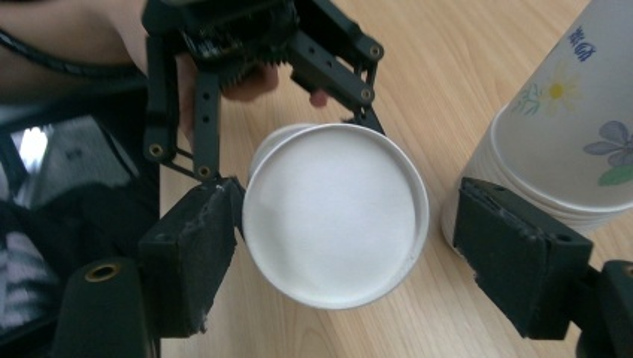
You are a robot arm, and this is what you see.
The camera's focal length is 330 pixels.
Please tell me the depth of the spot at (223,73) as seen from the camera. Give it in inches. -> 6 inches
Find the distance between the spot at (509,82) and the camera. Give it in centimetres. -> 32 centimetres
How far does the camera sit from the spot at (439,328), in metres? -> 0.21 metres
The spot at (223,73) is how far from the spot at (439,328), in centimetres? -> 20 centimetres
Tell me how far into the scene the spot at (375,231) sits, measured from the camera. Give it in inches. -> 4 inches
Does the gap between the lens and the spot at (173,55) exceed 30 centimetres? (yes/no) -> no
